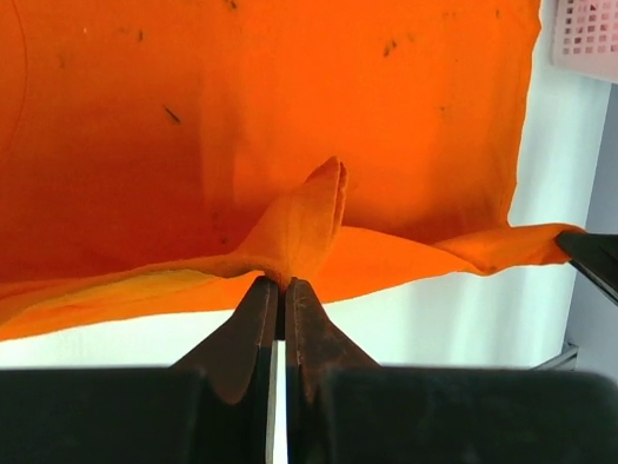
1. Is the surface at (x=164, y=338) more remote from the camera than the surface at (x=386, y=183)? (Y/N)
N.
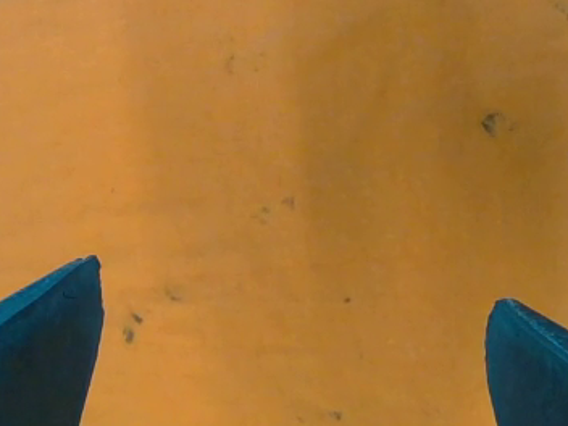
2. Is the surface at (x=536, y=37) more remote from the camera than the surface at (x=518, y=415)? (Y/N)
Y.
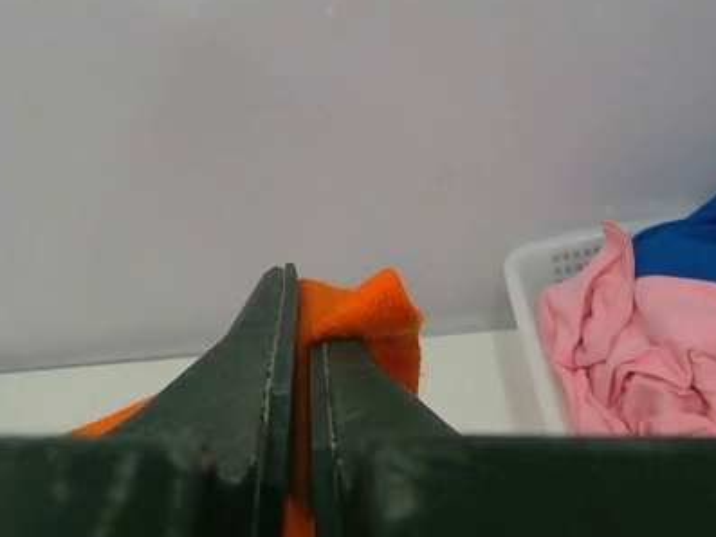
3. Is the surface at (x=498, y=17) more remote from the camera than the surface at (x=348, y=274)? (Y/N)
N.
